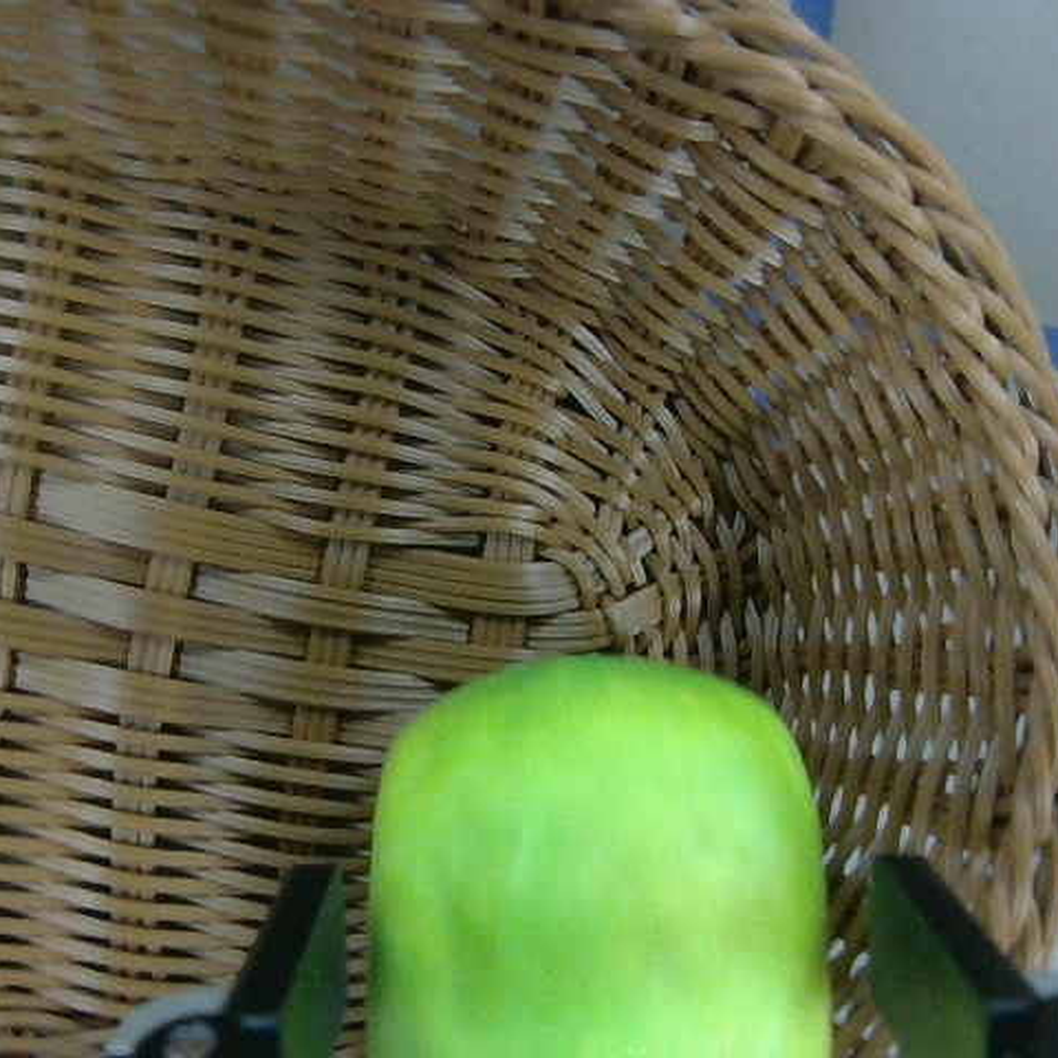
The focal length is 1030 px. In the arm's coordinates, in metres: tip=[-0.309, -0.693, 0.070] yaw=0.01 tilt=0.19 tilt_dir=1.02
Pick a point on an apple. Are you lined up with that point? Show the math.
Apple: at (598, 882)
Spot straight below the gripper: (602, 898)
Offset right in the image: about -0.004 m
Offset up in the image: about 0.008 m
Image right, in the arm's axes = (cos(yaw), sin(yaw)) = (cos(0.01), sin(0.01)) = (1.000, 0.010)
Image up, in the arm's axes = (-sin(yaw), cos(yaw)) = (-0.010, 1.000)
Move = offset right * image right + offset up * image up = -0.004 * (1.000, 0.010) + 0.008 * (-0.010, 1.000) = (-0.004, 0.008) m
New position = tip + move = (-0.309, -0.693) + (-0.004, 0.008) = (-0.313, -0.685) m
Distance to move = sqrt((-0.004)^2 + 0.008^2) = 0.009 m
Lined up (within 0.02 m)? 0.009 < 0.02, so yes
